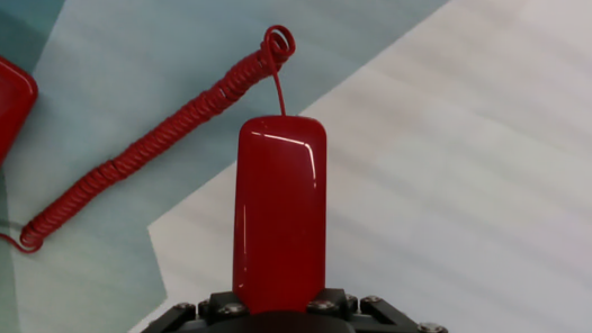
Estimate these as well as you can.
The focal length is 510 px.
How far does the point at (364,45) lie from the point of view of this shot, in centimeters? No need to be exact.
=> Approximately 32 centimeters.
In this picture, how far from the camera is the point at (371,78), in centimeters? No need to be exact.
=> Approximately 32 centimeters.
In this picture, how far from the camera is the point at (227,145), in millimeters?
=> Approximately 329 millimeters.
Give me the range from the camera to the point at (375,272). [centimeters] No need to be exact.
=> Approximately 35 centimeters.
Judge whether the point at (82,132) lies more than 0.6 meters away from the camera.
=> No.
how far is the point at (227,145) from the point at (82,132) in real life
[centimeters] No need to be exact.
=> Approximately 9 centimeters.
